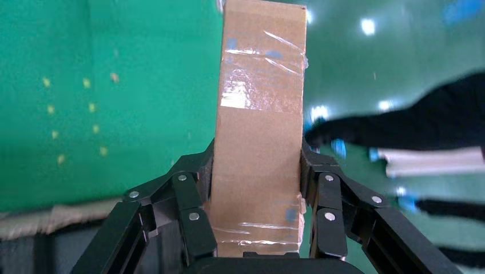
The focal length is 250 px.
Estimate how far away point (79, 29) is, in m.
0.578
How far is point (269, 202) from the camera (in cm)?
13.9
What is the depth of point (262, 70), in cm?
14.5
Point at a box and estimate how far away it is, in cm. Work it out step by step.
Pixel: (257, 208)
Opposite edges: (216, 127), (301, 129)
Size in pixels = √((301 - 216)² + (129 - 127)²) = 85 px
Actual size ≈ 4.9 cm
Depth = focal length · actual size / size in pixels = 250 · 4.9 / 85 = 14.4 cm
